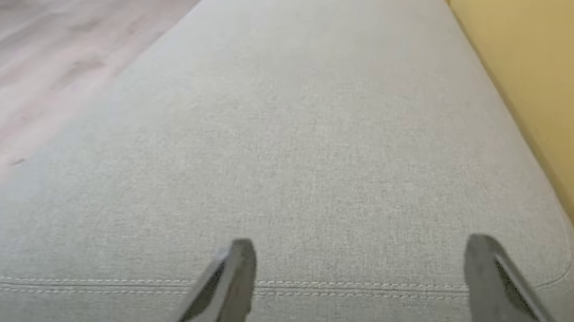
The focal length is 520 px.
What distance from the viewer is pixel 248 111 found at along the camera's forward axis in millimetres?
577

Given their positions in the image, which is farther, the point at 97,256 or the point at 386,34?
the point at 386,34

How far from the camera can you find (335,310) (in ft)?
1.24

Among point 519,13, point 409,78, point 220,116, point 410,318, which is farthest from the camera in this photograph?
point 519,13

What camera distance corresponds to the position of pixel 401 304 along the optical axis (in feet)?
1.22

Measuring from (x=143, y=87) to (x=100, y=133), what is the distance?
0.399 ft

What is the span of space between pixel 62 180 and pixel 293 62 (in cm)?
33.3

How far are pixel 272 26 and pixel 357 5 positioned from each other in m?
0.22

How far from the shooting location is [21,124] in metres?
1.47

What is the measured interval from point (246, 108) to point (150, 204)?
0.590ft

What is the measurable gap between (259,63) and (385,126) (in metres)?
0.23

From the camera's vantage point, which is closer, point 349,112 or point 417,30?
point 349,112

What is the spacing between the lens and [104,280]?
15.98 inches

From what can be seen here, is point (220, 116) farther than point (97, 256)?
Yes

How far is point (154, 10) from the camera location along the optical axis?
97.07 inches

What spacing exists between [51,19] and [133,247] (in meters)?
2.27

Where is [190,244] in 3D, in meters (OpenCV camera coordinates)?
(-0.074, 0.066, 0.414)

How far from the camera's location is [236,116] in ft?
1.87

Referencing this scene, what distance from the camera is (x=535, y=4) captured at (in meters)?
0.67

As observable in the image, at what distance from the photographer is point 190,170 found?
0.48m

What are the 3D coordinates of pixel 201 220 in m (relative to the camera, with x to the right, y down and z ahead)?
(-0.069, 0.049, 0.431)

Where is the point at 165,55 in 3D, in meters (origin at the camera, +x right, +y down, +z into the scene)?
(-0.170, -0.148, 0.783)

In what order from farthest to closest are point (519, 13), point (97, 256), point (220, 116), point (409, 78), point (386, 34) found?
point (386, 34), point (519, 13), point (409, 78), point (220, 116), point (97, 256)
